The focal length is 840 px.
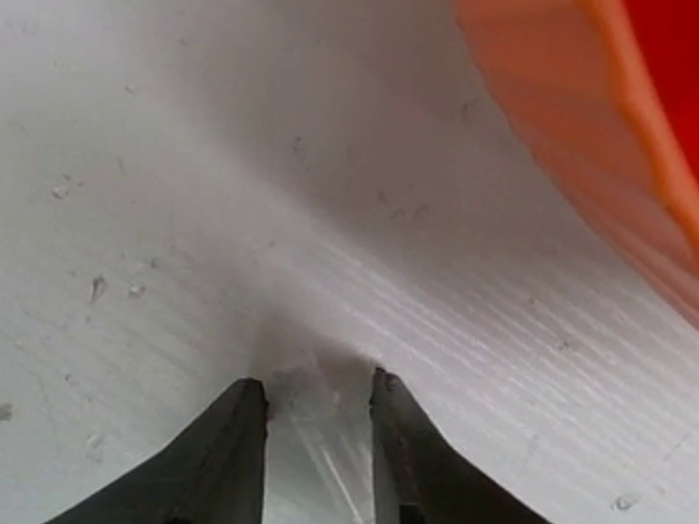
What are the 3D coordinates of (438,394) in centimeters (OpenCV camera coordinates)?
(1.6, 2.4, 15.1)

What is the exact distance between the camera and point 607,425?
15.3 cm

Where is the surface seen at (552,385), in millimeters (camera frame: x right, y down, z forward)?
(37, 22, 151)

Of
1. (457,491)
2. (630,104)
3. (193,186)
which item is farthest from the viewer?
(193,186)

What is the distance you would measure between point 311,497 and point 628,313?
67 mm

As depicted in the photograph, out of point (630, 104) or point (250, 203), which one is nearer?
point (630, 104)

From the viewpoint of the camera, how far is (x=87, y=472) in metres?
0.155

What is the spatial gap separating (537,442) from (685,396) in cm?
2.8

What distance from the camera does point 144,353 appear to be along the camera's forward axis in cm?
14.9

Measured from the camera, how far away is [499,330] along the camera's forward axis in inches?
5.82

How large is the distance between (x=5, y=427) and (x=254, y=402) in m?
0.053

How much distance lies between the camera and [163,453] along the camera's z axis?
104 mm

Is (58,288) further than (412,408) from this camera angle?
Yes

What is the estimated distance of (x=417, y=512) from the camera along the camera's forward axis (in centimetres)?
8.4

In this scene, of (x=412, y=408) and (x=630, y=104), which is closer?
(x=630, y=104)

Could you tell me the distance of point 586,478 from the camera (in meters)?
0.156

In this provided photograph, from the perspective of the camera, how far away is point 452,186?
0.463ft

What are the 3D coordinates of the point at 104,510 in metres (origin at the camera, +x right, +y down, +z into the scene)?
(-0.026, 0.026, 0.087)

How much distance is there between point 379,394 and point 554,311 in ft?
0.117

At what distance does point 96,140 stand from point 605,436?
105 mm

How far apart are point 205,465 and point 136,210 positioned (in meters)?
0.057

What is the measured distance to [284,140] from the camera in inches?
5.48

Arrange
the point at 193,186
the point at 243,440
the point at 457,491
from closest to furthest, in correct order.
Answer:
the point at 457,491
the point at 243,440
the point at 193,186
